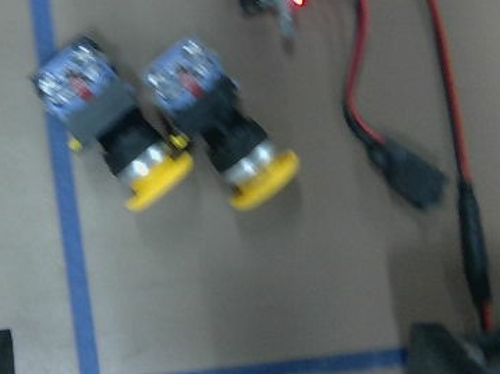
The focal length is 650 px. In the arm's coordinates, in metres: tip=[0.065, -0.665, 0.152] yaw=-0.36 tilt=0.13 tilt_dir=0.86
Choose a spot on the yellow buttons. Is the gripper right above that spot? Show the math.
Yellow buttons: at (126, 138)
Where the gripper would land: (168, 227)
Error right in the image ≈ -0.021 m
Error up in the image ≈ 0.047 m
Image right, in the arm's axes = (cos(yaw), sin(yaw)) = (cos(-0.36), sin(-0.36)) = (0.936, -0.352)
Image up, in the arm's axes = (-sin(yaw), cos(yaw)) = (0.352, 0.936)
Move = error right × image right + error up × image up = -0.021 × (0.936, -0.352) + 0.047 × (0.352, 0.936) = (-0.003, 0.051) m
Goal = tip + move = (0.065, -0.665) + (-0.003, 0.051) = (0.062, -0.614) m
Distance to move = √((-0.003)² + 0.051²) = 0.051 m
Lined up (within 0.02 m)? 0.051 ≥ 0.02, so no
